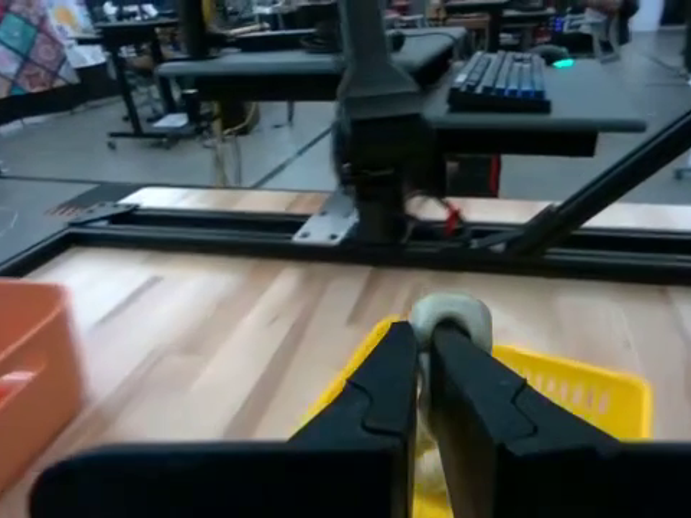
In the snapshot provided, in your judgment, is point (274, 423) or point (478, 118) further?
point (478, 118)

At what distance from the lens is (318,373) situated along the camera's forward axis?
1.105ft

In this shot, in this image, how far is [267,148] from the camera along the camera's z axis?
3837mm

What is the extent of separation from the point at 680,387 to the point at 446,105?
22.01 inches

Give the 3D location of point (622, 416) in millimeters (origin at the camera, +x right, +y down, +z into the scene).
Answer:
(141, 80, 225)

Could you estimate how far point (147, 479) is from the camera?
37 mm

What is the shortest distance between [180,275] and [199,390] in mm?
175

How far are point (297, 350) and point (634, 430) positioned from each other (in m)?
0.232

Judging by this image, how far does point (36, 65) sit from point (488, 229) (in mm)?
6254

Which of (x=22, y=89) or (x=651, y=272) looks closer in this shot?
(x=651, y=272)

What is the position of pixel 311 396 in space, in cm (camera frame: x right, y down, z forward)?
(-2.2, 9.3, 31.8)

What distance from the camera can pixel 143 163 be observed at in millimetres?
3790

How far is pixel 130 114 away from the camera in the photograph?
4.223 metres

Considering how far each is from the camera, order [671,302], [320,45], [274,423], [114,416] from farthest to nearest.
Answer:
1. [320,45]
2. [671,302]
3. [114,416]
4. [274,423]

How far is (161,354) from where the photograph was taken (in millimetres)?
374

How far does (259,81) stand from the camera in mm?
805

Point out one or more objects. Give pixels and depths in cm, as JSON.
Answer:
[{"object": "small round tan-grey trinket", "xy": [451, 304], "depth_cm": 10.5}]

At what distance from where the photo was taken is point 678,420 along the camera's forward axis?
265mm
